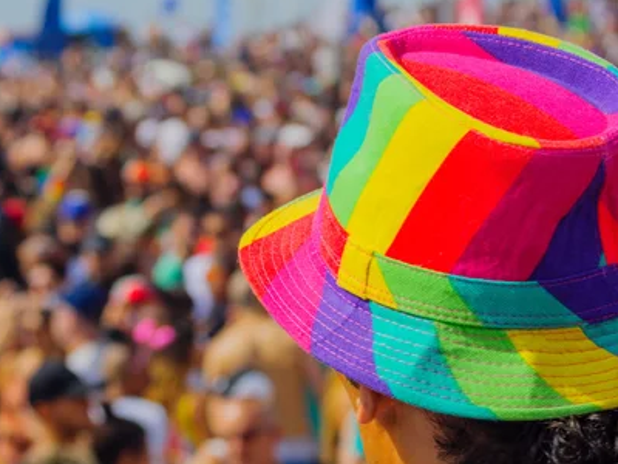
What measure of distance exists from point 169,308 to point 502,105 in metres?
4.65

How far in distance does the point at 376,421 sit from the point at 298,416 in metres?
4.08

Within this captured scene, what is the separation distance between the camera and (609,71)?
154cm

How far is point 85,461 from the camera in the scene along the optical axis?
3.94 meters

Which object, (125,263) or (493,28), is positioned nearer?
(493,28)

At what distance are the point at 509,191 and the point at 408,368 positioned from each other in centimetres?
22

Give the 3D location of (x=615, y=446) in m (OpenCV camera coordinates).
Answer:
(0.32, 0.22, 1.39)

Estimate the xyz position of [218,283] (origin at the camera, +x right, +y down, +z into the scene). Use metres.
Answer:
(-0.49, 0.28, 7.18)

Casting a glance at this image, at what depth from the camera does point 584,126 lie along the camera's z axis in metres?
1.46

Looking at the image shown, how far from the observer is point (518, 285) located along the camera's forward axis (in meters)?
1.39

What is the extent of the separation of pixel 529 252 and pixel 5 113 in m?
15.0

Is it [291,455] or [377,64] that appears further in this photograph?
[291,455]

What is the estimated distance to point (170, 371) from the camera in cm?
547

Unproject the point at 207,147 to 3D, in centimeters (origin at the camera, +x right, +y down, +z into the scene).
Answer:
(-92, -76, 1207)

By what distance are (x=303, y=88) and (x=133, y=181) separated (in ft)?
30.9

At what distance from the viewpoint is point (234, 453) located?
432 cm

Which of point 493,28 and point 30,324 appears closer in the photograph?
point 493,28

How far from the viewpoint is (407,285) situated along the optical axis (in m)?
1.43

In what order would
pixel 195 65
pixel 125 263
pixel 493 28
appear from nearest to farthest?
pixel 493 28
pixel 125 263
pixel 195 65

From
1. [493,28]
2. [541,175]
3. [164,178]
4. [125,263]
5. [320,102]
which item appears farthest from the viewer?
[320,102]

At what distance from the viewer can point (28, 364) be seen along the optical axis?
5.47m

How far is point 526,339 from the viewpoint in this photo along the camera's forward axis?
4.59 ft

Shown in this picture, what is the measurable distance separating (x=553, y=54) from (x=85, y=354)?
4.29 m
